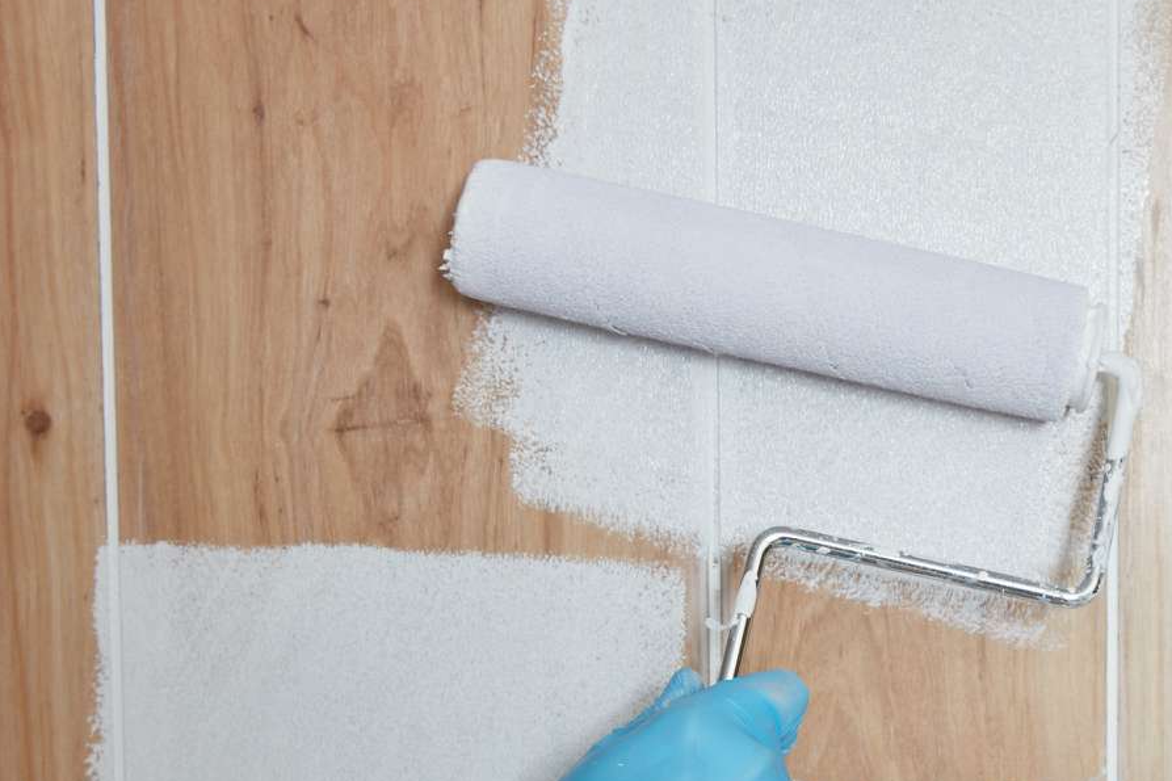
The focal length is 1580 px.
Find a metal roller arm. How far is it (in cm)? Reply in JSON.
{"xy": [962, 572], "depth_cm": 59.7}
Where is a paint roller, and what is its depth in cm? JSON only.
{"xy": [803, 327], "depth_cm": 58.6}
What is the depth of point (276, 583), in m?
0.657
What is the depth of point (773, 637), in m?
0.639
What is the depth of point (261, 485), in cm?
65.7
